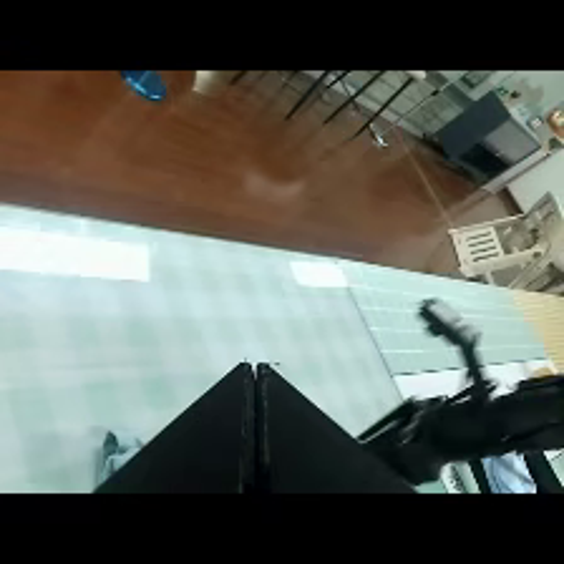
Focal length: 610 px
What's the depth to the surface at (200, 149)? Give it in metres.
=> 2.85
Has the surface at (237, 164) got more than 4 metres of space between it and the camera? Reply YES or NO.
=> NO
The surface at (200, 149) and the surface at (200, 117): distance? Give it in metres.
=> 0.27
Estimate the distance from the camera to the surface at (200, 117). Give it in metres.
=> 3.02
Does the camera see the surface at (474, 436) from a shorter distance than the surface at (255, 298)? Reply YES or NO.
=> YES
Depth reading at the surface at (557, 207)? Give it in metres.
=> 4.14
